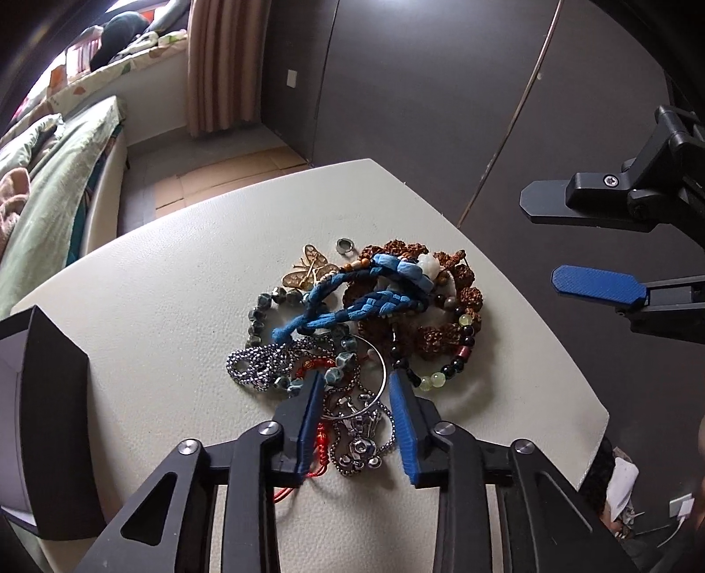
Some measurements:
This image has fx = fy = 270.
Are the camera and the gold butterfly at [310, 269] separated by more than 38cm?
nope
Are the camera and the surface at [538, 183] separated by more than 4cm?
yep
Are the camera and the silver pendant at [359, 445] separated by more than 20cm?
nope
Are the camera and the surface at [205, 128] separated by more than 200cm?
nope
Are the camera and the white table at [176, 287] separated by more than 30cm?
nope
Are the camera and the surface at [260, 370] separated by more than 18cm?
nope
